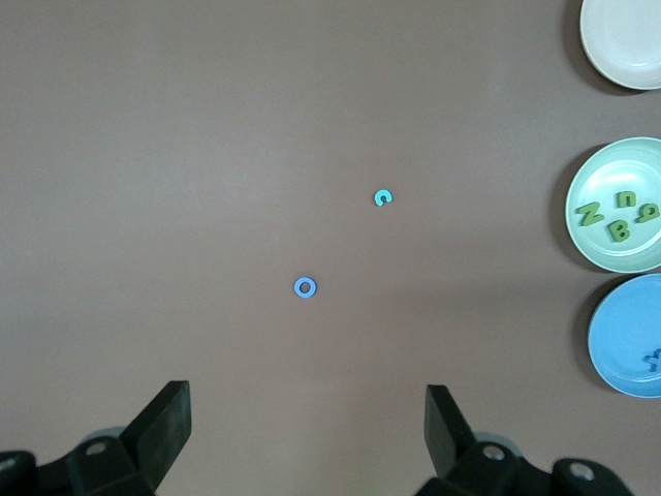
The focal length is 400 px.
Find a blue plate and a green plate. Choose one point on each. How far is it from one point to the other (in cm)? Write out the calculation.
Blue plate: at (625, 326), depth ≈ 62.2 cm
Green plate: at (614, 196), depth ≈ 60.0 cm
Difference in the image plane ≈ 20.2 cm
Depth difference = 62.2 - 60.0 = 2.2 cm
Straight-line distance = √(difference in the image plane² + depth difference²) = √(20.2² + 2.2²) = 20.3 cm
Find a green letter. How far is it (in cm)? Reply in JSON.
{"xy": [591, 217], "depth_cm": 60.2}
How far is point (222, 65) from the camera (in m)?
0.594
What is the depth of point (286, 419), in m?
0.659
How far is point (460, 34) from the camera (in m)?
0.582
